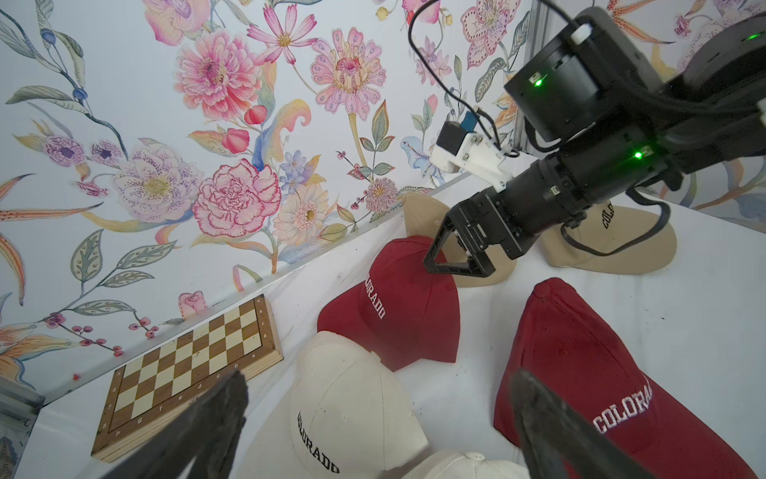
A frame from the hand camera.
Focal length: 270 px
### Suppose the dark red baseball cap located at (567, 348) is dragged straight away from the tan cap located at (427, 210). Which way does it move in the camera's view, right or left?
Right

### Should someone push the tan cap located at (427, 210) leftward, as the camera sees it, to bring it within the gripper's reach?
Yes

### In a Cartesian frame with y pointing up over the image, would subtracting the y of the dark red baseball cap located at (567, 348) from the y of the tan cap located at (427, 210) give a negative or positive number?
Positive

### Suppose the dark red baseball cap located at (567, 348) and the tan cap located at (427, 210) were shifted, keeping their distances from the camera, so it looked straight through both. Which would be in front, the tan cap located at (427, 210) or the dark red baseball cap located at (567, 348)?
The dark red baseball cap

